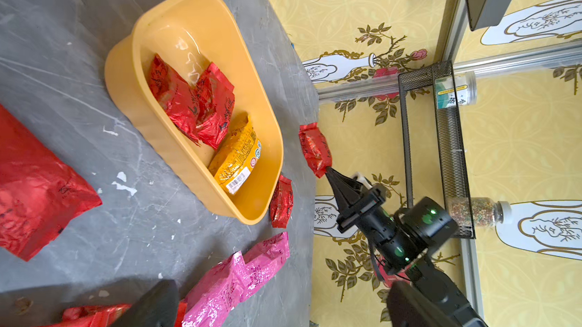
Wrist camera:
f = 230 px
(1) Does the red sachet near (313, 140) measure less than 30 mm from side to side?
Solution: no
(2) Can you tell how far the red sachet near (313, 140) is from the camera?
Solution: 430 mm
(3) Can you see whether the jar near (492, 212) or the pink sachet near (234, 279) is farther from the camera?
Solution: the jar
